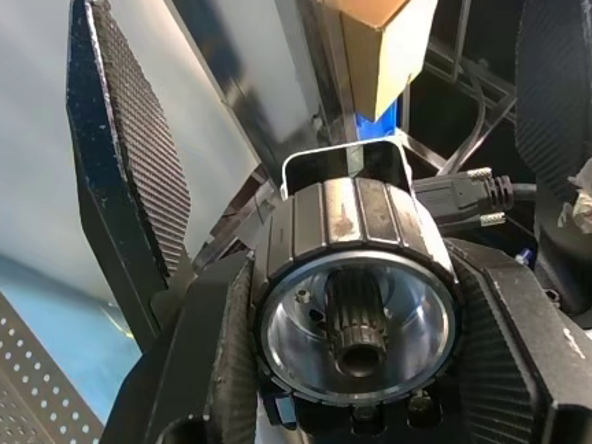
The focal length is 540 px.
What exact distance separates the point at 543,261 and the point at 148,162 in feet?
0.26

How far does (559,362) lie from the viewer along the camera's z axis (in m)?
0.07

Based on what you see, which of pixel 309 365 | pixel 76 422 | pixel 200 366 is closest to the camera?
pixel 200 366

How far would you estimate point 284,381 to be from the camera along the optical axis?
9.5 centimetres

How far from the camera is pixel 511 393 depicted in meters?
0.07

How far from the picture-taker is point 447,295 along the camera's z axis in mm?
82

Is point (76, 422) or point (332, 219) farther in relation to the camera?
point (76, 422)

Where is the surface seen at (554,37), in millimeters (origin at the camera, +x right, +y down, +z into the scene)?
(43, -31, 88)

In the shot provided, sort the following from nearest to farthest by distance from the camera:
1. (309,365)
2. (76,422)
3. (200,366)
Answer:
(200,366) → (309,365) → (76,422)

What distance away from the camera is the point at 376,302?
84mm

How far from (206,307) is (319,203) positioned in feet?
0.09

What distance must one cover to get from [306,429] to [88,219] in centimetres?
5.6

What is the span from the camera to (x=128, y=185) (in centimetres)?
8.0

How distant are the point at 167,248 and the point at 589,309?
3.08 inches

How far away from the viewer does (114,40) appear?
8.3 cm

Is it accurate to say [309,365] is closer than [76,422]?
Yes

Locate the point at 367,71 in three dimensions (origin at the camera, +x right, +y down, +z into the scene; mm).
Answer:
(108, -225, 799)

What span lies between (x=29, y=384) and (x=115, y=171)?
0.55m

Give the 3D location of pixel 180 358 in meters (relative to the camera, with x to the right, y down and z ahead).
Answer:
(-0.014, 0.017, 0.069)

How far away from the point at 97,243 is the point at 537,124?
0.08 metres

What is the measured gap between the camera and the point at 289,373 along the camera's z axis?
94 millimetres

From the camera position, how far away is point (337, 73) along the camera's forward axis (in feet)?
2.64
